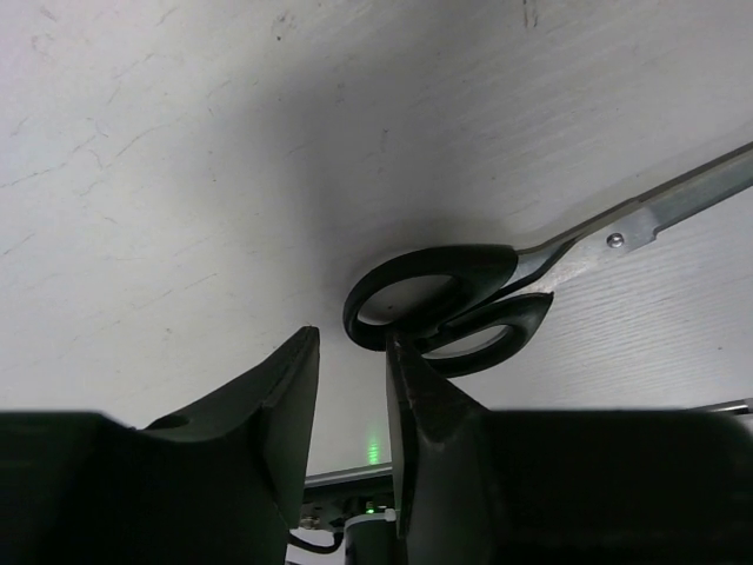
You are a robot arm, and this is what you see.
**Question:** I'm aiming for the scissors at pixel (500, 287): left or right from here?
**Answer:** right

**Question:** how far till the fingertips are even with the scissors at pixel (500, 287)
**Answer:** about 1.0 centimeters

